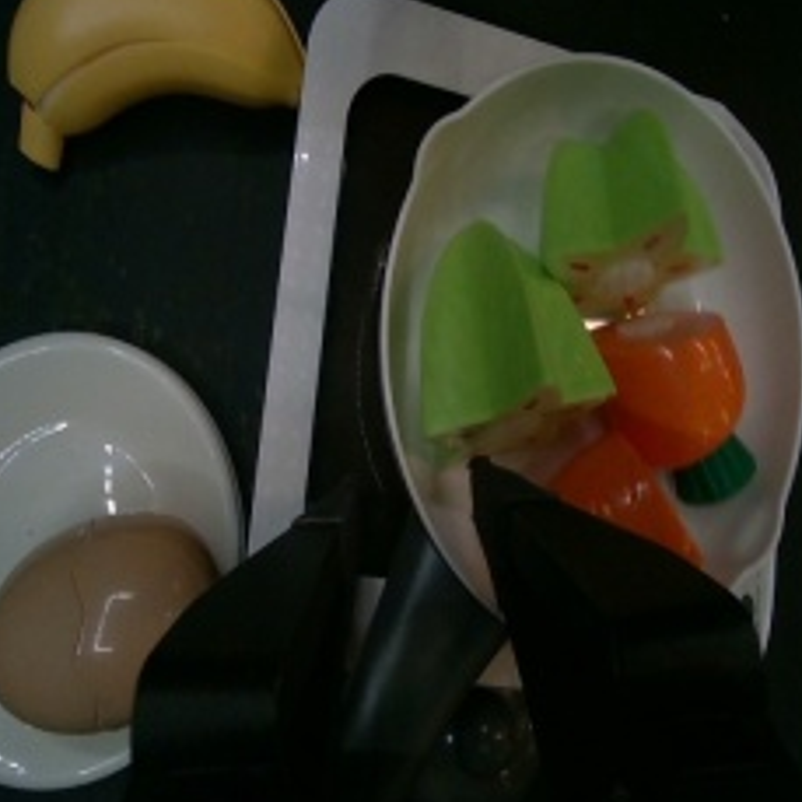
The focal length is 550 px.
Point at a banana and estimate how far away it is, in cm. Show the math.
Position in the image: (96, 36)
Opposite edges: (8, 75), (278, 4)
Size in pixels = √((278 − 8)² + (75 − 4)²) = 279 px
Real size ≈ 8.3 cm
Depth = focal length × real size / size in pixels = 550 × 8.3 / 279 = 16.4 cm
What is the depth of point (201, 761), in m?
0.069
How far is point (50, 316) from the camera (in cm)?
17.8
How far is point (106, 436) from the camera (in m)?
0.172
